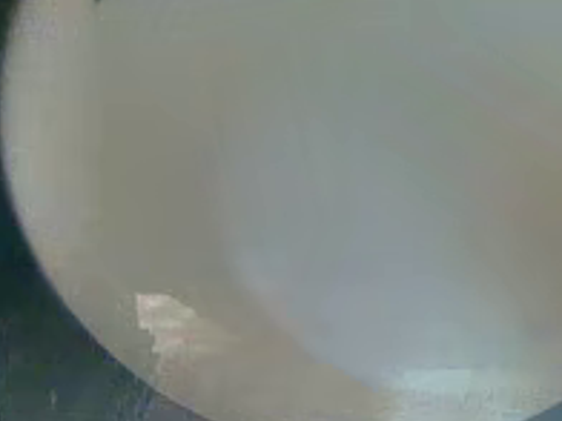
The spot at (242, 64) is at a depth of 2.8in.
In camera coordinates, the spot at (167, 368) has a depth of 3.3in.
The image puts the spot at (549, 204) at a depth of 2.9in.
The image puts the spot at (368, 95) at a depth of 2.8in.
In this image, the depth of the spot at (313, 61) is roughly 2.8in.
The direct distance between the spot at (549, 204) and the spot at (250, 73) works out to 1.0in.
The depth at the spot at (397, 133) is 2.8in.
